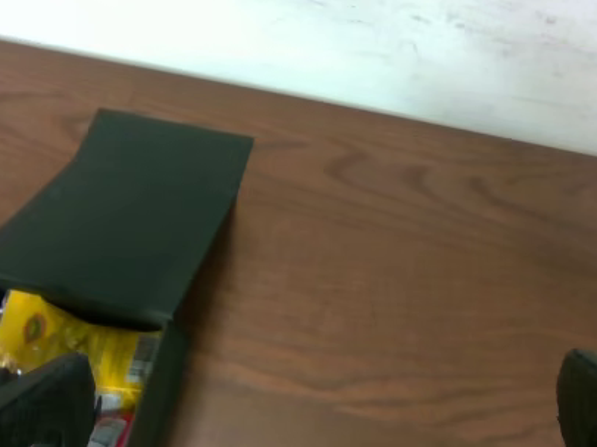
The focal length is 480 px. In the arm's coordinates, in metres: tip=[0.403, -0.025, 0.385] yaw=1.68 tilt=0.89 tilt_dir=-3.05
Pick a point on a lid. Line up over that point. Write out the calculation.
Lid: pixel (103, 246)
Spot straight below the gripper: (310, 437)
Gap right in the image ≈ -0.202 m
Gap up in the image ≈ 0.164 m
Image right, in the arm's axes = (cos(yaw), sin(yaw)) = (cos(1.68), sin(1.68)) = (-0.109, 0.994)
Image up, in the arm's axes = (-sin(yaw), cos(yaw)) = (-0.994, -0.109)
Move = gap right × image right + gap up × image up = -0.202 × (-0.109, 0.994) + 0.164 × (-0.994, -0.109) = (-0.141, -0.219) m
Target = tip + move = (0.403, -0.025) + (-0.141, -0.219) = (0.262, -0.244) m
Distance to move = √((-0.141)² + (-0.219)²) = 0.260 m
Lined up already (within 0.02 m)? 0.260 ≥ 0.02, so no
